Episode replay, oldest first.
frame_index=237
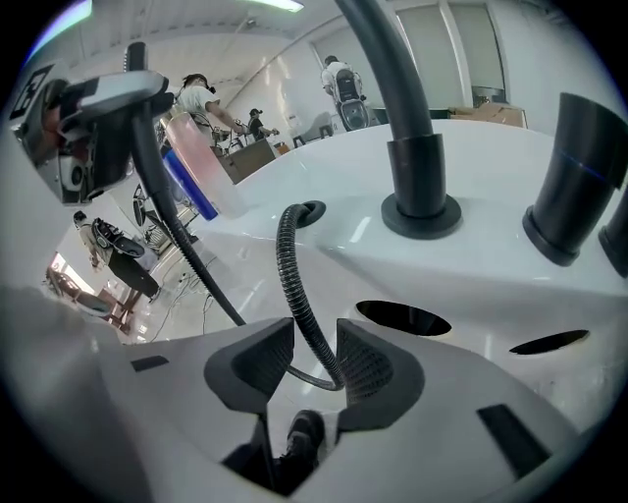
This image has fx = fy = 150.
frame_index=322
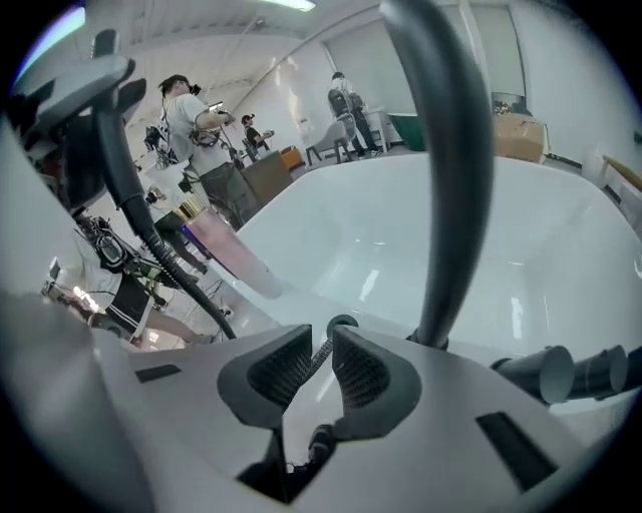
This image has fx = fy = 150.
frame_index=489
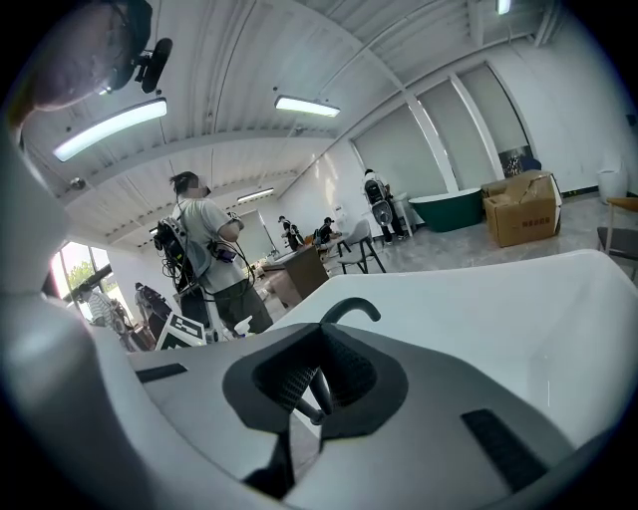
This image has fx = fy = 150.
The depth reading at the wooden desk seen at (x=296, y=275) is 163.5 cm.
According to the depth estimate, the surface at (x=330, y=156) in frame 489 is 384.5 cm from the camera.
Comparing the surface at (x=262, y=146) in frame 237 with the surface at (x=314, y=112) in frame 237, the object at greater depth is the surface at (x=314, y=112) in frame 237.
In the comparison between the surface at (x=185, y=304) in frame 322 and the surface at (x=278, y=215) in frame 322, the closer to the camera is the surface at (x=278, y=215) in frame 322.
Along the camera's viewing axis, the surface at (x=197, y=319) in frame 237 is 92.6 cm out.
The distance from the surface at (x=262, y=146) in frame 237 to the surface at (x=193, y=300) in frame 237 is 159.8 cm.
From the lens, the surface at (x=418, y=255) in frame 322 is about 69.5 cm away.
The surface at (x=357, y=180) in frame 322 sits 69.6 cm from the camera.
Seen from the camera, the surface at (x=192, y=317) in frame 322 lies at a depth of 127.1 cm.
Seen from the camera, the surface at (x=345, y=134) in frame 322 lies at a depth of 127.7 cm.
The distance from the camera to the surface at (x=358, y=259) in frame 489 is 166.2 cm.
